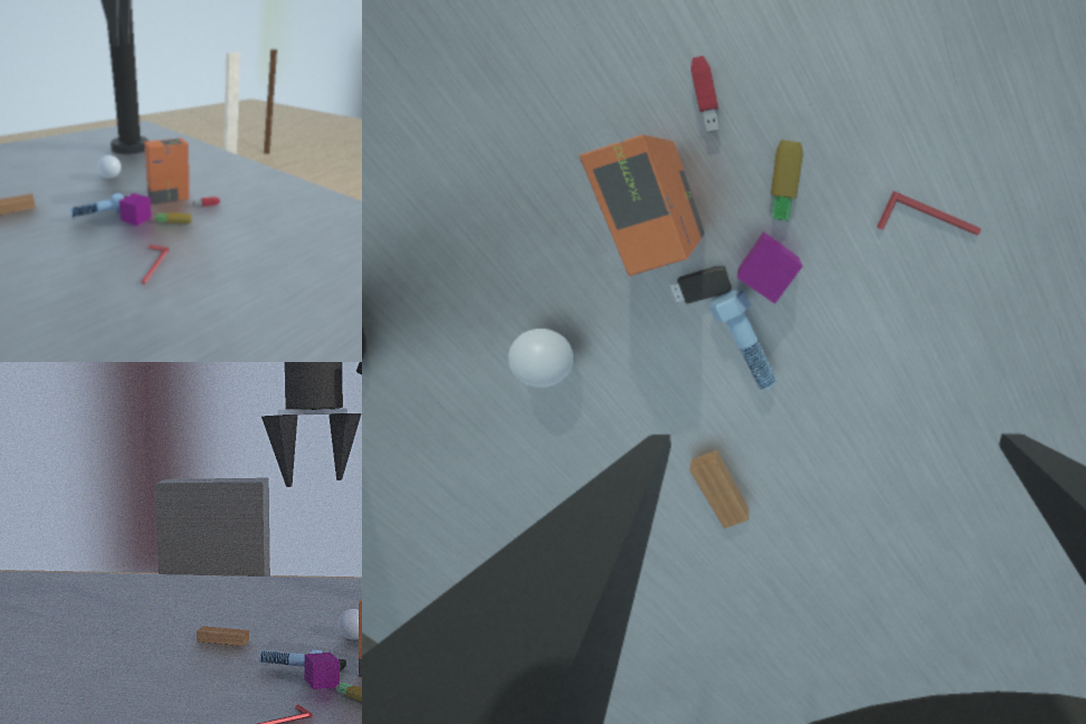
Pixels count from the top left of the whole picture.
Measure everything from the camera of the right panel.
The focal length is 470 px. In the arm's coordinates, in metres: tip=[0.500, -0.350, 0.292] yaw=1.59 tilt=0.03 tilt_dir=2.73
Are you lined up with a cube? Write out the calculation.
Cube: pixel (769, 268)
Going straight down, the gripper lands at: (789, 270)
Gap right in the image ~ -0.013 m
Gap up in the image ~ 0.002 m
Image right, in the arm's axes = (cos(yaw), sin(yaw)) = (cos(1.59), sin(1.59)) = (-0.019, 1.000)
Image up, in the arm's axes = (-sin(yaw), cos(yaw)) = (-1.000, -0.019)
Move = gap right * image right + gap up * image up = -0.013 * (-0.019, 1.000) + 0.002 * (-1.000, -0.019) = (-0.002, -0.013) m
Target = tip + move = (0.500, -0.350) + (-0.002, -0.013) = (0.498, -0.363) m
Distance to move = sqrt((-0.002)**2 + (-0.013)**2) = 0.013 m
Lined up (within 0.02 m)? 0.013 < 0.02, so yes
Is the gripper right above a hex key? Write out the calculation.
Hex key: pixel (925, 210)
Going straight down, the gripper lands at: (789, 270)
Gap right in the image ~ 0.096 m
Gap up in the image ~ 0.036 m
Image right, in the arm's axes = (cos(yaw), sin(yaw)) = (cos(1.59), sin(1.59)) = (-0.019, 1.000)
Image up, in the arm's axes = (-sin(yaw), cos(yaw)) = (-1.000, -0.019)
Move = gap right * image right + gap up * image up = 0.096 * (-0.019, 1.000) + 0.036 * (-1.000, -0.019) = (-0.038, 0.095) m
Target = tip + move = (0.500, -0.350) + (-0.038, 0.095) = (0.462, -0.255) m
Distance to move = sqrt((-0.038)**2 + 0.095**2) = 0.102 m
Lined up (within 0.02 m)? 0.102 >= 0.02, so no
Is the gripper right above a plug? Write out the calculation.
Plug: pixel (786, 177)
Going straight down, the gripper lands at: (789, 270)
Gap right in the image ~ -0.002 m
Gap up in the image ~ 0.058 m
Image right, in the arm's axes = (cos(yaw), sin(yaw)) = (cos(1.59), sin(1.59)) = (-0.019, 1.000)
Image up, in the arm's axes = (-sin(yaw), cos(yaw)) = (-1.000, -0.019)
Move = gap right * image right + gap up * image up = -0.002 * (-0.019, 1.000) + 0.058 * (-1.000, -0.019) = (-0.058, -0.003) m
Target = tip + move = (0.500, -0.350) + (-0.058, -0.003) = (0.442, -0.353) m
Distance to move = sqrt((-0.058)**2 + (-0.003)**2) = 0.058 m
Lined up (within 0.02 m)? 0.058 >= 0.02, so no
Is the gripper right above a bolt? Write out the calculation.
Bolt: pixel (744, 335)
Going straight down, the gripper lands at: (789, 270)
Gap right in the image ~ -0.031 m
Gap up in the image ~ -0.049 m
Image right, in the arm's axes = (cos(yaw), sin(yaw)) = (cos(1.59), sin(1.59)) = (-0.019, 1.000)
Image up, in the arm's axes = (-sin(yaw), cos(yaw)) = (-1.000, -0.019)
Move = gap right * image right + gap up * image up = -0.031 * (-0.019, 1.000) + (-0.049) * (-1.000, -0.019) = (0.050, -0.030) m
Target = tip + move = (0.500, -0.350) + (0.050, -0.030) = (0.550, -0.380) m
Distance to move = sqrt(0.050**2 + (-0.030)**2) = 0.058 m
Lined up (within 0.02 m)? 0.058 >= 0.02, so no
